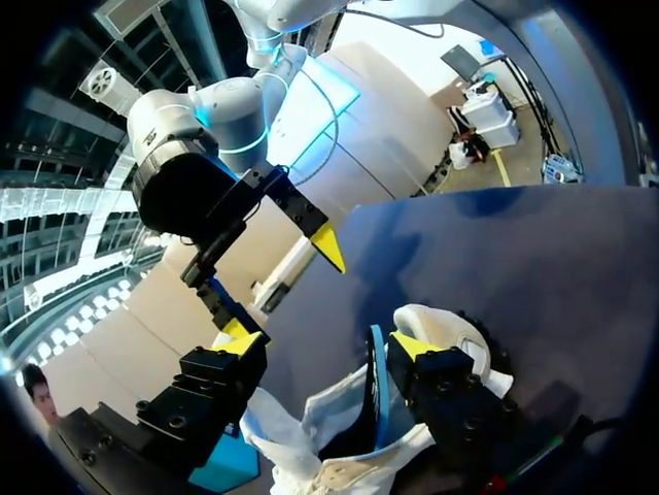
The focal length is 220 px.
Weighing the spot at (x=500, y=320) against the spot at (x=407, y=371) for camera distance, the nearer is the spot at (x=407, y=371).
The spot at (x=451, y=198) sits 36.9 centimetres from the camera.
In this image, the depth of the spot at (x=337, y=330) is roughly 40.1 centimetres.
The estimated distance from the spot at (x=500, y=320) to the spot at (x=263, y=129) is 40.7 centimetres.
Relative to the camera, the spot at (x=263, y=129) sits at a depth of 29.8 centimetres.
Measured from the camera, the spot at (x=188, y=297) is 210.1 centimetres away.
